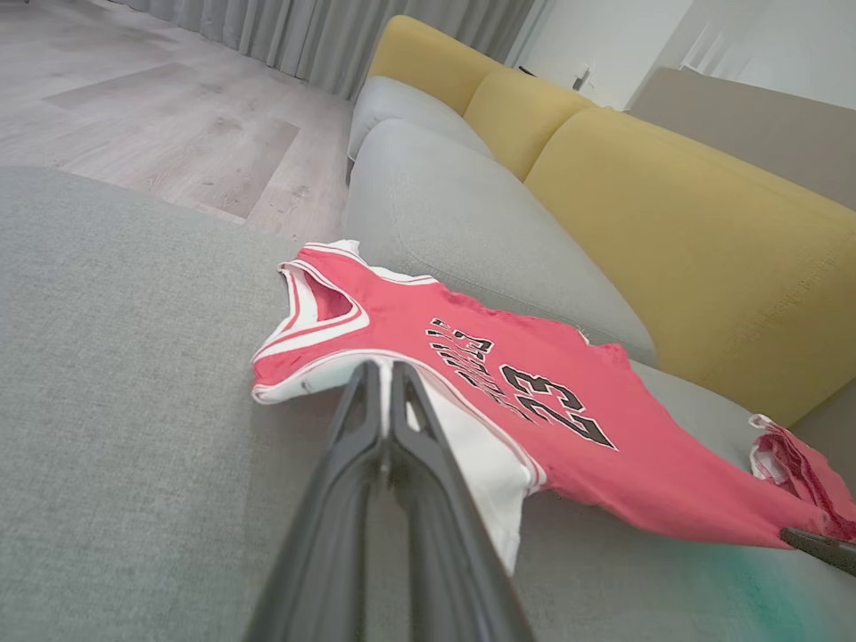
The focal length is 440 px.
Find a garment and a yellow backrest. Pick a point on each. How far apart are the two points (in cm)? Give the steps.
Garment: pixel (504, 353), depth ≈ 41.3 cm
Yellow backrest: pixel (769, 286), depth ≈ 69.8 cm
Gap across the image ≈ 53.7 cm
Depth gap = 69.8 - 41.3 = 28.5 cm
Distance = √(gap across the image² + depth gap²) = √(53.7² + 28.5²) = 60.8 cm
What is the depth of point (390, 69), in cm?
253.6
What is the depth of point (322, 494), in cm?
6.9
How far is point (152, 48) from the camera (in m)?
2.280
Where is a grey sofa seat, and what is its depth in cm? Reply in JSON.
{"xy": [60, 475], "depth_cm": 19.0}
